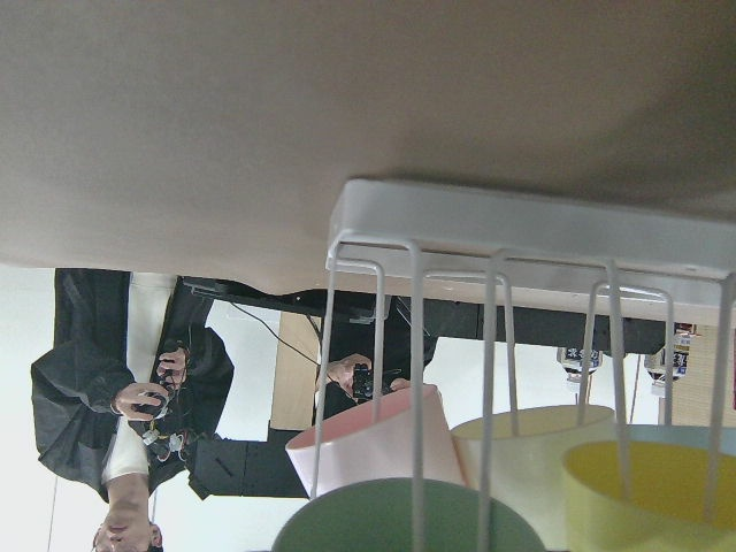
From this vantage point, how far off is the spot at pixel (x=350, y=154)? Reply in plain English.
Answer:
From the lens, the spot at pixel (x=350, y=154) is about 12.5 centimeters away.
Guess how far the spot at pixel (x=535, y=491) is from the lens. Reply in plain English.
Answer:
The distance from the camera to the spot at pixel (x=535, y=491) comes out to 21.8 centimeters.
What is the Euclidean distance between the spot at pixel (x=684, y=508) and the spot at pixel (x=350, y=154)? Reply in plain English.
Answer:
Measured point to point, the spot at pixel (x=684, y=508) and the spot at pixel (x=350, y=154) are 15.6 centimeters apart.
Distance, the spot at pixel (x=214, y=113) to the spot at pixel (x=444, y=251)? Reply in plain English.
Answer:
The segment joining the spot at pixel (x=214, y=113) and the spot at pixel (x=444, y=251) has a length of 16.9 centimeters.
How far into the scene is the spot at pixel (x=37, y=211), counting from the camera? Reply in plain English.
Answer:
The range from the camera to the spot at pixel (x=37, y=211) is 24.7 centimeters.
